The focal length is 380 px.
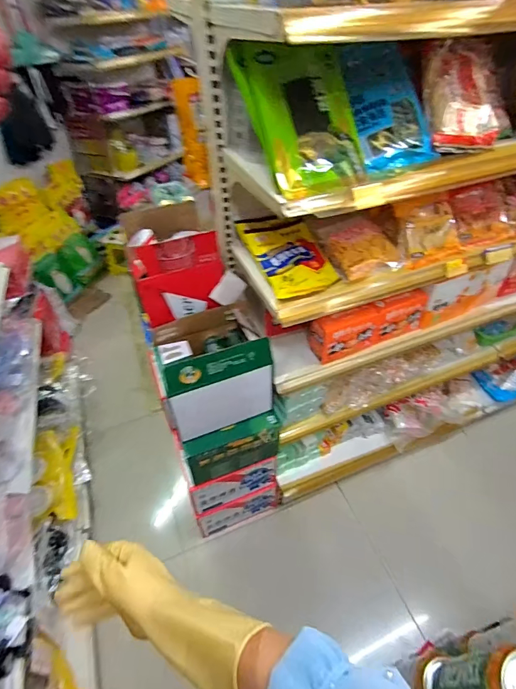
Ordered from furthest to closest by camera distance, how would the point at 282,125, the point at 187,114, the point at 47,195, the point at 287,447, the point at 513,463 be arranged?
1. the point at 47,195
2. the point at 513,463
3. the point at 287,447
4. the point at 187,114
5. the point at 282,125

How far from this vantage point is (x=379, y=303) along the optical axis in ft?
3.175

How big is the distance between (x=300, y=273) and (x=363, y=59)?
1.370ft

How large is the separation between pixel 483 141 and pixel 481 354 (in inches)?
34.68

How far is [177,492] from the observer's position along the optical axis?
1702 millimetres

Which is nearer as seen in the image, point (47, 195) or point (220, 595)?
point (220, 595)

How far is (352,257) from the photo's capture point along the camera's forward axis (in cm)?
85.5

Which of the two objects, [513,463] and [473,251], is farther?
[513,463]

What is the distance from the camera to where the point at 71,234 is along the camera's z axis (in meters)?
2.237

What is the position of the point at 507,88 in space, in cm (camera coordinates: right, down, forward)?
(53.2, -54.4, 77.3)

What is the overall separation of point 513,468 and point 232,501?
129.5cm

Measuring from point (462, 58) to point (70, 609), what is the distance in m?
1.056

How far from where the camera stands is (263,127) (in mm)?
636

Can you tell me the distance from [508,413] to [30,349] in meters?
2.060

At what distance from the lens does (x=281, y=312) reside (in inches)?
32.08

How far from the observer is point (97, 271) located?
7.836 ft

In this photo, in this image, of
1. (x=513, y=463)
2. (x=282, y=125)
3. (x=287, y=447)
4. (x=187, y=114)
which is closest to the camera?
(x=282, y=125)

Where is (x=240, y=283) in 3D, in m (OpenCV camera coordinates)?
(-0.045, -0.157, 0.963)

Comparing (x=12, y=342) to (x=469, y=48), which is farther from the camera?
(x=12, y=342)

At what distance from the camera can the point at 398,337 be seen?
107.9cm

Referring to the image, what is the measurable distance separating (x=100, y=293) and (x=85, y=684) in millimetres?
1924

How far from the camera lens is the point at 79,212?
2.515 metres

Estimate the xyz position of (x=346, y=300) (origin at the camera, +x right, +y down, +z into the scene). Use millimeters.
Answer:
(209, -106, 883)
